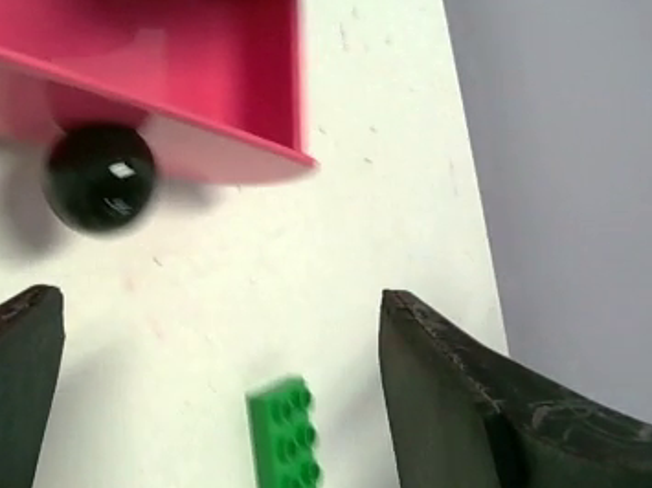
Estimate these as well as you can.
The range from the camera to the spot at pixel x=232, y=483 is 28.2 cm.
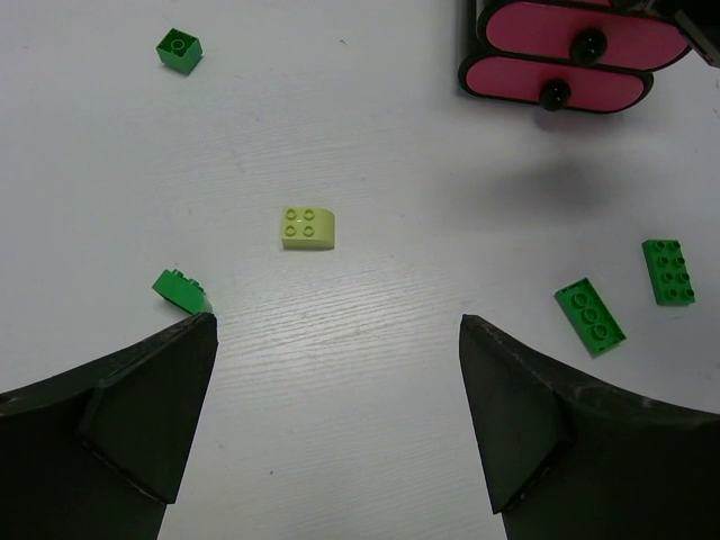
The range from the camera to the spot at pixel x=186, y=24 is 48.6 cm.
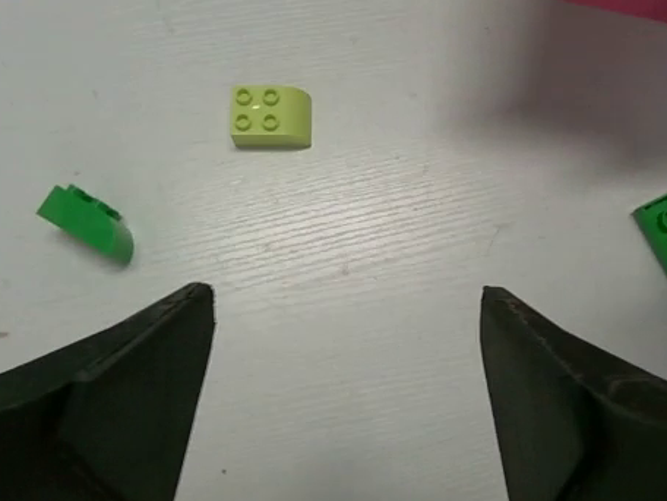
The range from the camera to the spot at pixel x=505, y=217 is 35.4 cm.
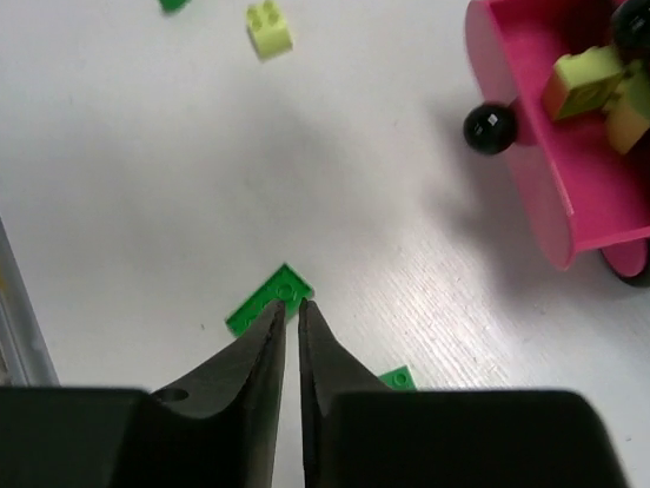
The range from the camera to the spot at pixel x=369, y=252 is 35.4 cm.
